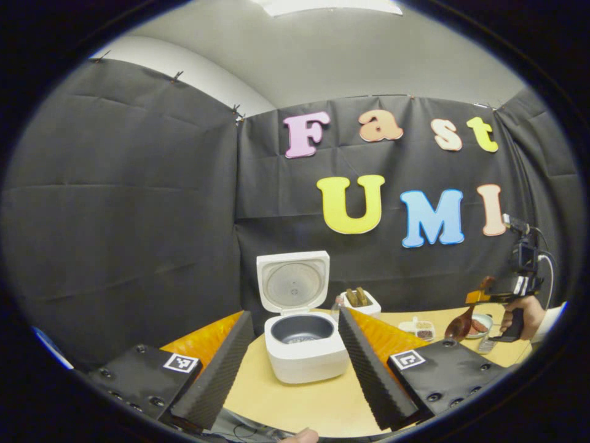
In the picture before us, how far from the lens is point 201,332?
0.098 m

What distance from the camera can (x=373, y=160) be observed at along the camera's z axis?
0.976m

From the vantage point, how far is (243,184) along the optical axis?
4.089 feet

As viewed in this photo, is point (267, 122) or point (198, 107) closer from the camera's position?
point (198, 107)

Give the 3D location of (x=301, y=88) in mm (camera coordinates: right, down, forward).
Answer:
(100, -2192, 2249)

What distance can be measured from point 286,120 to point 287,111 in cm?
9.9

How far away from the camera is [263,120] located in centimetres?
126.6

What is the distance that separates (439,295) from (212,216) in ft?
4.517

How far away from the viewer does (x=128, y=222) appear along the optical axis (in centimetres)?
57.0

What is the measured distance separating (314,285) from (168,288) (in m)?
0.648

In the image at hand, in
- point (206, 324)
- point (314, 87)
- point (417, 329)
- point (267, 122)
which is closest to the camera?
point (417, 329)

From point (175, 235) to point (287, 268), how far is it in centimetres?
56.2

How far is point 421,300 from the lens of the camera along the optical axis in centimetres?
83.2

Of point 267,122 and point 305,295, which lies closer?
point 305,295

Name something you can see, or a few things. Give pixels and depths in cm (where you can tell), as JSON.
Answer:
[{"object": "white rice cooker", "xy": [306, 353], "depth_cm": 39.1}, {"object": "spoon", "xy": [459, 327]}]

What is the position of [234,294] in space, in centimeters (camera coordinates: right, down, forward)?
(-37.4, 51.1, 109.9)

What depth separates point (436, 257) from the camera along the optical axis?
2.701ft

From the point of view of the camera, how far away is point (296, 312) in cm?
67.7
